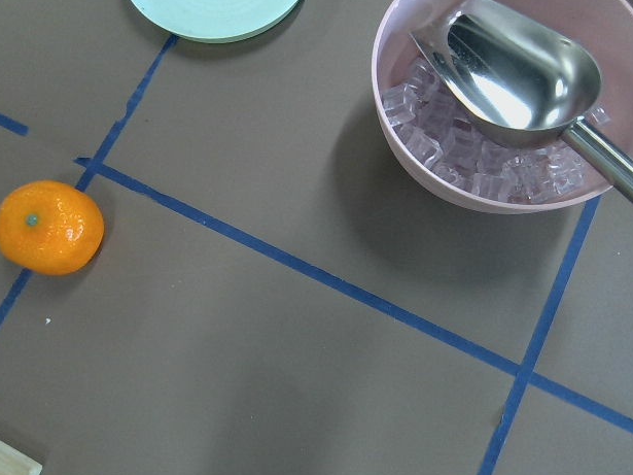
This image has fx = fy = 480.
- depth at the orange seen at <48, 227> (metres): 0.354
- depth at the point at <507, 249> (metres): 0.395
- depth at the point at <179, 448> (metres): 0.367
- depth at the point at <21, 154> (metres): 0.422
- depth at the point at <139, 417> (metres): 0.372
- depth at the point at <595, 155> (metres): 0.302
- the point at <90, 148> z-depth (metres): 0.422
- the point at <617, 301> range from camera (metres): 0.384
